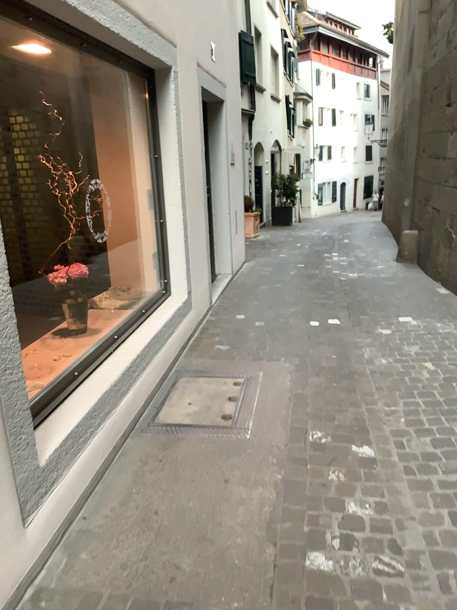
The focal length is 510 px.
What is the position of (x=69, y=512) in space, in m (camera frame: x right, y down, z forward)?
(-0.67, 0.87, 2.12)

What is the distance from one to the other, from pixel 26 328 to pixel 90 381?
2.50 metres

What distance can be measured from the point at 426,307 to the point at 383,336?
0.93m

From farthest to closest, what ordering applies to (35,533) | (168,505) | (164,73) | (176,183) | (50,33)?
(176,183) → (164,73) → (50,33) → (168,505) → (35,533)

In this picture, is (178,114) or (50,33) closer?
(50,33)

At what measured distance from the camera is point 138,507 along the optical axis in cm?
220

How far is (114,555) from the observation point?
76.3 inches

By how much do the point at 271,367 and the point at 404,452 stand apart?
4.21ft

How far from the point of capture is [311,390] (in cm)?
326

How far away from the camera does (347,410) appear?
3006mm

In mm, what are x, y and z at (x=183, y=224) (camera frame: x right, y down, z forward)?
(-364, -623, 4020)

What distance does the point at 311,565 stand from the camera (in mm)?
1873

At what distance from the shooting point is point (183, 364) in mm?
3770

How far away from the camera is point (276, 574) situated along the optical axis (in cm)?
183

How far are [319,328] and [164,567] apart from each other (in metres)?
2.90

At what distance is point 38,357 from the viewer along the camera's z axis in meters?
3.89

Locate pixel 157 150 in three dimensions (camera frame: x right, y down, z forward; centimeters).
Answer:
(-54, -114, 381)

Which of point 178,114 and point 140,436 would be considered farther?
point 178,114

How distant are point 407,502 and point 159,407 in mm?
1515

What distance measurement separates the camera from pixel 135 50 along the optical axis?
2938 millimetres

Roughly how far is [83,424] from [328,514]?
3.69 feet

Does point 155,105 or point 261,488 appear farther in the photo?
point 155,105

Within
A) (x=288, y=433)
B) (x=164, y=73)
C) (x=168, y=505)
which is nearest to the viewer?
(x=168, y=505)
